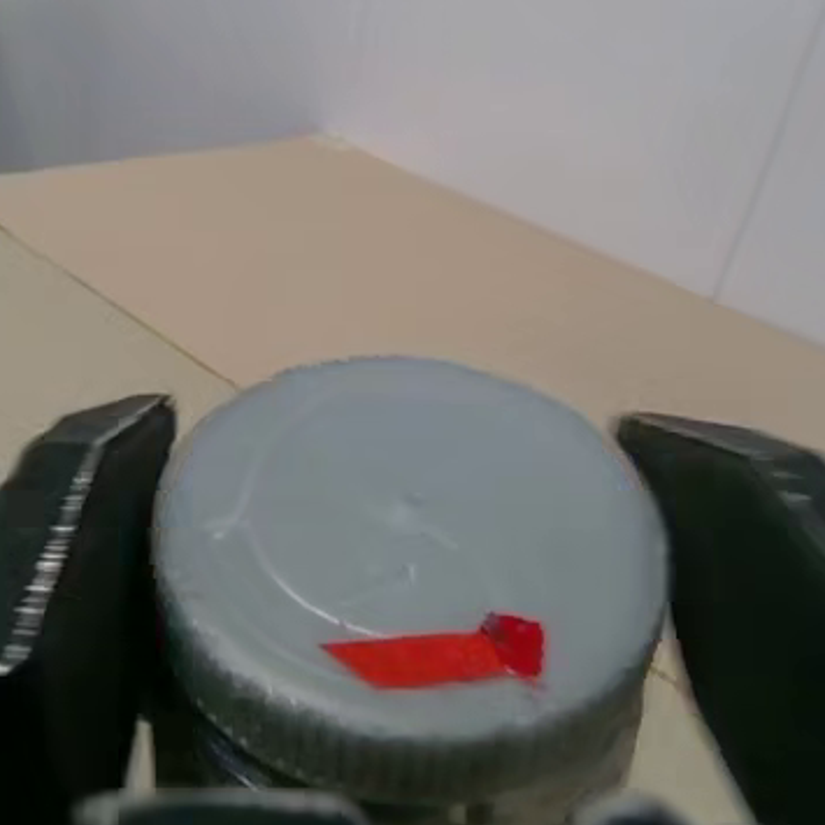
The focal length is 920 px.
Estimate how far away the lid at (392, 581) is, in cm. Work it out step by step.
Real span ≈ 4.1 cm
Edges: (155, 522), (655, 647)
Apparent span = √((655 − 155)² + (647 − 522)²) = 515 px
Distance from the camera = focal length × real span / apparent span = 920 × 4.1 / 515 = 7.3 cm
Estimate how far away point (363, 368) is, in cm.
9.6
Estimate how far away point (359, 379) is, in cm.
9.4
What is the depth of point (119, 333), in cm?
50.2
